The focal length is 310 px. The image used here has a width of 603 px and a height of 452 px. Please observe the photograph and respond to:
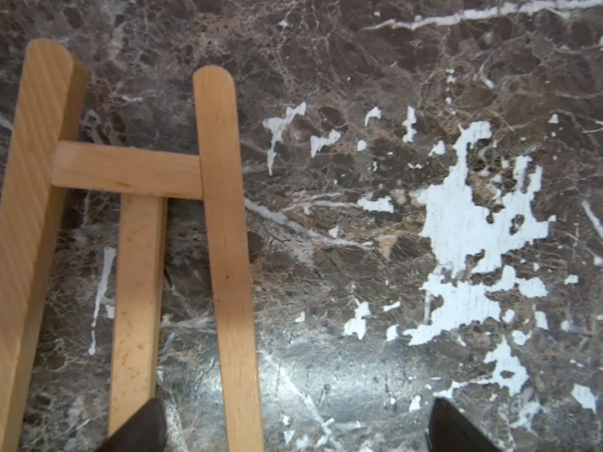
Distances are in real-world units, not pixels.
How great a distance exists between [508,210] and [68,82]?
25.3 centimetres

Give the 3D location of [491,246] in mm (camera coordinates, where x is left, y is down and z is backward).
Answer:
(-126, 13, -205)

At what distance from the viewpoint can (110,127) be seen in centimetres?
16.4

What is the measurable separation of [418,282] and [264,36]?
0.166 m

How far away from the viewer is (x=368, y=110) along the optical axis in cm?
18.9

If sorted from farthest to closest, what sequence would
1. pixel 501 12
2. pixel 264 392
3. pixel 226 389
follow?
1. pixel 501 12
2. pixel 264 392
3. pixel 226 389

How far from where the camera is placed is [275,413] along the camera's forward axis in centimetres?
18.0

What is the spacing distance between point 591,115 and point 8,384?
0.369 m

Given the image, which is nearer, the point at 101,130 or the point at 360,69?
the point at 101,130

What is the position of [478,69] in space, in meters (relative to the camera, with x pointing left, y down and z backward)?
(-0.113, -0.093, -0.202)

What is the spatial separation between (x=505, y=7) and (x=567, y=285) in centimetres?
18.0

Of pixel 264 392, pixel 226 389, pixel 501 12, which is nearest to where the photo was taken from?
pixel 226 389

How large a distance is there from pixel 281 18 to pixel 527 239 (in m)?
0.205

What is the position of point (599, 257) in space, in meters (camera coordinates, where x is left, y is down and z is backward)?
(-0.212, 0.021, -0.221)

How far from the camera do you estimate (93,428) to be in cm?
16.2

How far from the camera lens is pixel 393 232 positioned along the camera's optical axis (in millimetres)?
192

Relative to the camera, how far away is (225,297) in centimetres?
14.6

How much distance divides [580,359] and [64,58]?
34.9 cm

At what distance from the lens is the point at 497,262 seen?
20.6 centimetres

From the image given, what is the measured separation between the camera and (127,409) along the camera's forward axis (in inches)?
5.89

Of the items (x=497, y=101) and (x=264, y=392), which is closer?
(x=264, y=392)

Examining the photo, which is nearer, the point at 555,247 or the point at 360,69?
the point at 360,69

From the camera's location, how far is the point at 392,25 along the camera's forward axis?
0.627ft
